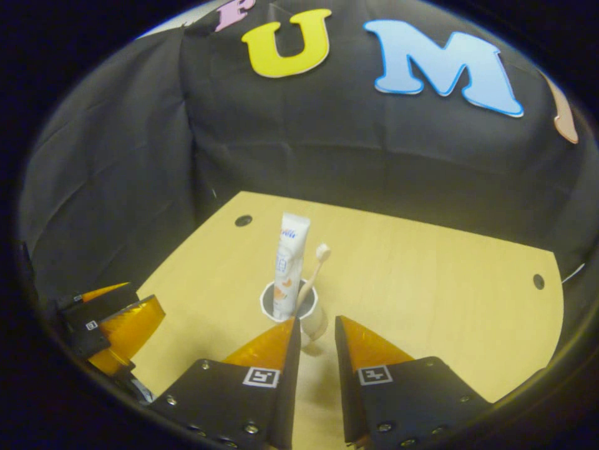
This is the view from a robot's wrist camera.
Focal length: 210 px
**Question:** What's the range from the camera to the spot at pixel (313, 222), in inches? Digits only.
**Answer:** 21.0

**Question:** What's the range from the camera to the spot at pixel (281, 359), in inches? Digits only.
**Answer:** 3.2

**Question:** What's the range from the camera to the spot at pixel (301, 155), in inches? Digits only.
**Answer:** 21.1

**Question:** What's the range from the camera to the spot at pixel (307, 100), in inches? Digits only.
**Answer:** 16.7

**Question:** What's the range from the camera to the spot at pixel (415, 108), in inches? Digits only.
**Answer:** 12.1

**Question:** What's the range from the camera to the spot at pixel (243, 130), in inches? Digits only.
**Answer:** 23.2

